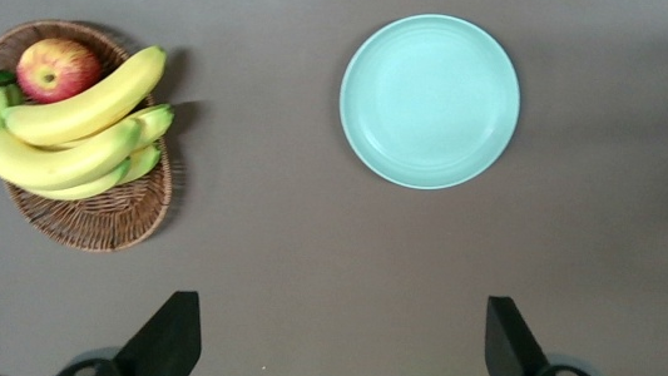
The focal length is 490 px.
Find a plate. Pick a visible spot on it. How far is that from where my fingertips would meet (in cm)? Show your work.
Where the fingertips would meet: at (344, 323), depth ~ 16.4 cm
Plate: at (430, 84), depth ~ 55.8 cm
Forward = object depth - fingertip depth = 55.8 - 16.4 = 39.4 cm
Right of the fingertips ~ 7.4 cm
Down from the fingertips ~ -12.5 cm
Distance = sqrt(forward**2 + right**2 + down**2) = sqrt(39.4**2 + 7.4**2 + (-12.5)**2) = 42.0 cm
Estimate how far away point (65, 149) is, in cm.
50.5
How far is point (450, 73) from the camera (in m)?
0.554
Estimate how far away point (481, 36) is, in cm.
53.0
